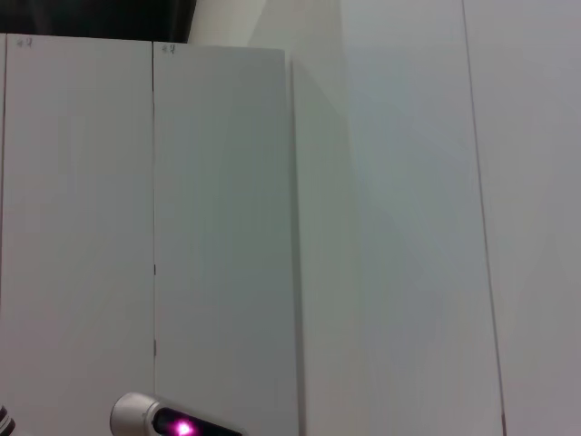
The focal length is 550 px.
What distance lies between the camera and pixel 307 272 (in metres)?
1.327

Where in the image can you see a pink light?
(185, 428)

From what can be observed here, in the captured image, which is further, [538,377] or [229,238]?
[229,238]

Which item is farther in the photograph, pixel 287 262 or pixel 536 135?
pixel 287 262

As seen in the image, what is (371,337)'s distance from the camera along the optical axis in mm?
994

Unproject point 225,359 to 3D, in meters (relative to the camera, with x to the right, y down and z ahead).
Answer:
(-0.176, 0.343, 1.364)

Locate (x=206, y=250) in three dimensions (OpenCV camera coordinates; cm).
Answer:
(-22.7, 7.5, 138.4)

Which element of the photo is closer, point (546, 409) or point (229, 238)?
point (546, 409)

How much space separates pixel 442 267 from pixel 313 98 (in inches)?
24.96

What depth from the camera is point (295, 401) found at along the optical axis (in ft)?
4.544

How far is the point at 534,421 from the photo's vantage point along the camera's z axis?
62.0cm

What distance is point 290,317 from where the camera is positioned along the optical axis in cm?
140.6

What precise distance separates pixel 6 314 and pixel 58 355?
0.147 meters

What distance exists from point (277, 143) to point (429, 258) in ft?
2.425

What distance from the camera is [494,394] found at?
2.243 feet

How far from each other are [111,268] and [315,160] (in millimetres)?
552

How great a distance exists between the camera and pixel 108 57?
4.531 feet

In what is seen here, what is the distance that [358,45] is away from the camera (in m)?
1.055
